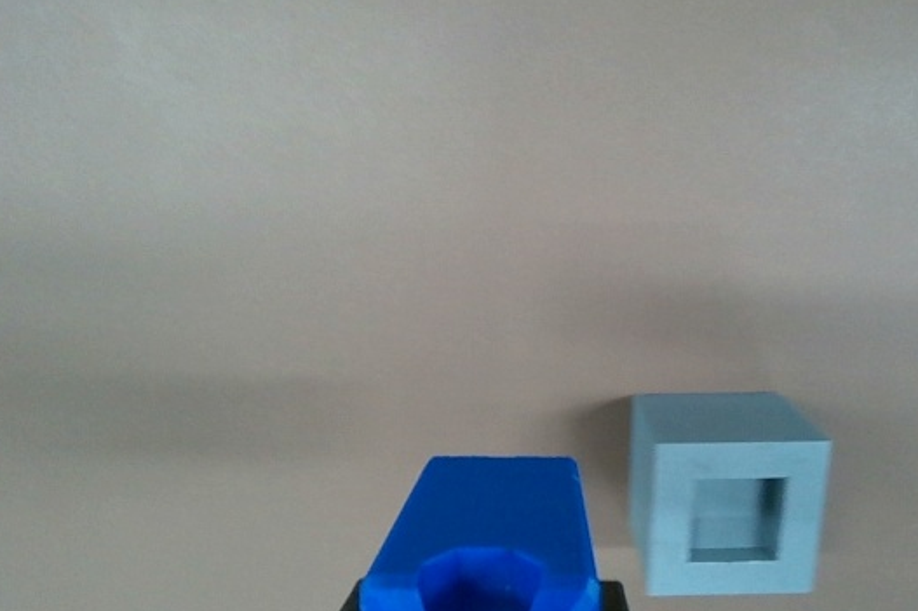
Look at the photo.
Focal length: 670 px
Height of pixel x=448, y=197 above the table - 0 millimetres
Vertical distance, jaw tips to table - 259 millimetres
